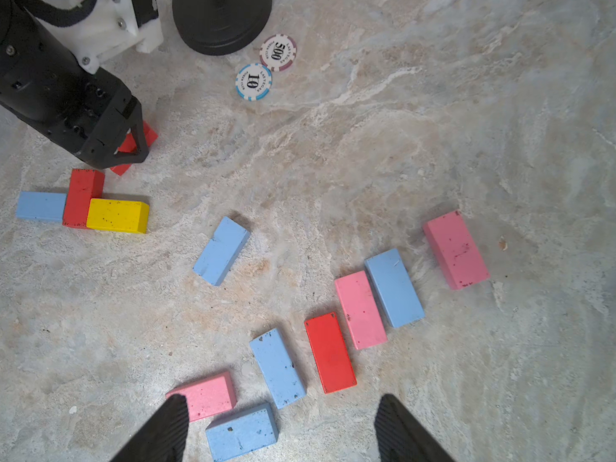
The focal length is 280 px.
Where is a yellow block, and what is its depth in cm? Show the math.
Location: (117, 216)
Opposite edges: (88, 213), (148, 218)
Size in the image = √((148 − 88)² + (218 − 213)²) = 60 px
True size ≈ 6.5 cm
Depth = focal length × true size ÷ size in the image = 280 × 6.5 ÷ 60 = 30.3 cm
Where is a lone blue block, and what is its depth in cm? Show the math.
Location: (221, 251)
Opposite edges: (204, 279), (238, 224)
Size in the image = √((238 − 204)² + (279 − 224)²) = 65 px
True size ≈ 6.0 cm
Depth = focal length × true size ÷ size in the image = 280 × 6.0 ÷ 65 = 25.8 cm
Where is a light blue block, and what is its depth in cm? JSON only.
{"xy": [40, 206], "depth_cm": 31.4}
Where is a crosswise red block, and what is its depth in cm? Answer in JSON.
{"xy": [82, 197], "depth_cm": 30.8}
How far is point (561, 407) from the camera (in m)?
0.23
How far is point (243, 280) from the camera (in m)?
0.28
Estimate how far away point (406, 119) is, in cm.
28.1
